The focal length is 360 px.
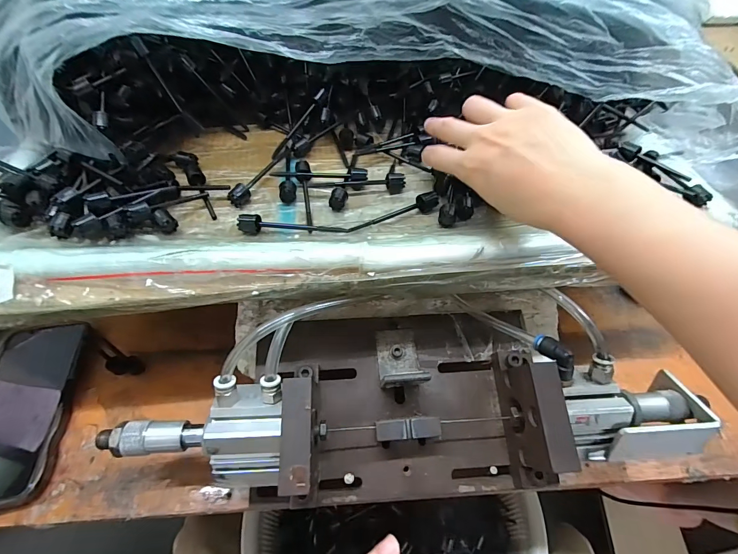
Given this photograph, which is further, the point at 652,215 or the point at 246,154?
the point at 246,154

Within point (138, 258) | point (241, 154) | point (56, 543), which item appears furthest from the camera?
point (56, 543)

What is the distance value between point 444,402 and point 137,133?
36.7cm

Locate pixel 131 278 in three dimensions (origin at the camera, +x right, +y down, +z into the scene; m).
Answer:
(-0.168, 0.001, 0.257)

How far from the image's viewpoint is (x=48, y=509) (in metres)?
0.290

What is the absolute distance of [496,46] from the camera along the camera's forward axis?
1.101 ft

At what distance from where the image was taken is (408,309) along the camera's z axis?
1.164 feet

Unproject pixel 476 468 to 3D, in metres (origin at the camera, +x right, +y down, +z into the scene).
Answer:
(0.088, 0.156, 0.297)

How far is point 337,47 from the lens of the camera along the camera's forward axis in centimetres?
30.0

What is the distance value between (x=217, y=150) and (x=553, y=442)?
386 millimetres

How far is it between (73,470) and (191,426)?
135mm

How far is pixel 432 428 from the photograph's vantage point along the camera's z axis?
279mm

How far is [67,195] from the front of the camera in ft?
0.881

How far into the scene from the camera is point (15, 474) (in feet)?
1.102

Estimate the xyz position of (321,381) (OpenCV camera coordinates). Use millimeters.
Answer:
(-41, 90, 313)

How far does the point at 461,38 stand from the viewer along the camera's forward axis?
1.093 feet

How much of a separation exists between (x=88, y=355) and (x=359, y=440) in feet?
0.938

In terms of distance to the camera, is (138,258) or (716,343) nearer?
(716,343)

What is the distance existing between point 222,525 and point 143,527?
3.575 feet

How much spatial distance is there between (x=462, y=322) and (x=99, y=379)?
356mm

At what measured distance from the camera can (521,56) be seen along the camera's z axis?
0.338 metres

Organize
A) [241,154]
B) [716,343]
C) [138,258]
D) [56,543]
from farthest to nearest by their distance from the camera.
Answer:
[56,543]
[241,154]
[138,258]
[716,343]

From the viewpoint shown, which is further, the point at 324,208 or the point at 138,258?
the point at 324,208
